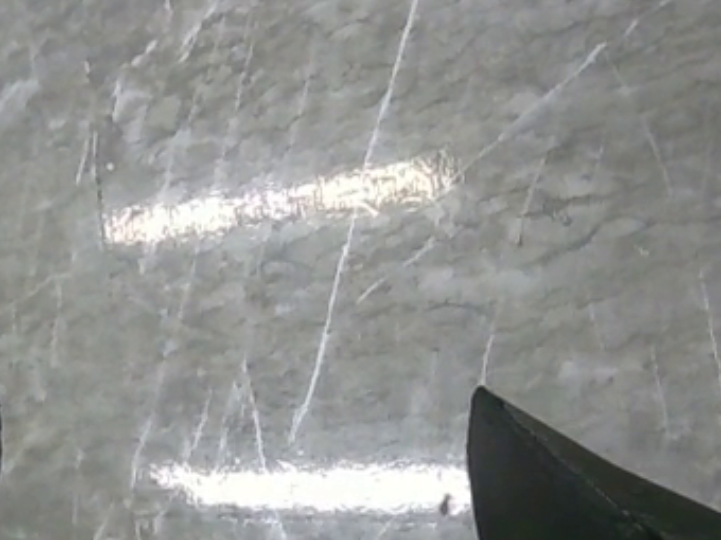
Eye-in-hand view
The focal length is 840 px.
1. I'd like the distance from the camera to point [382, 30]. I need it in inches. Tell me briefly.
Estimated at 15.4in.
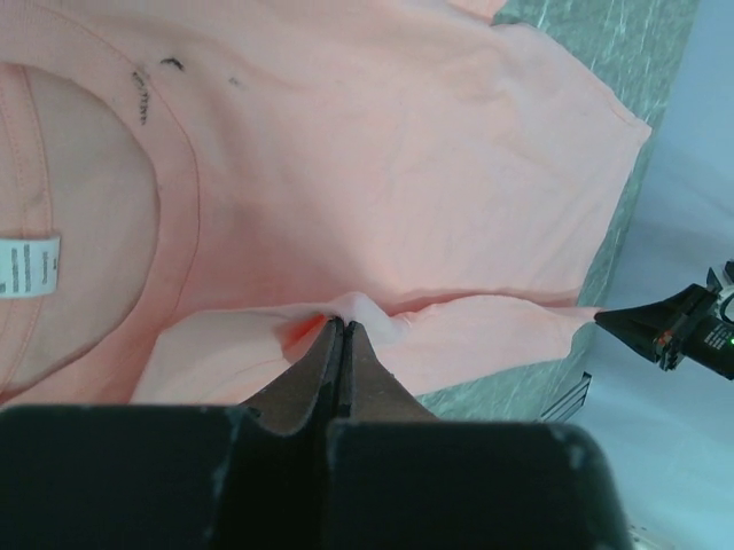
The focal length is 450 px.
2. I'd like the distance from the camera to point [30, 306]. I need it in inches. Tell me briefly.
Estimated at 7.9in.
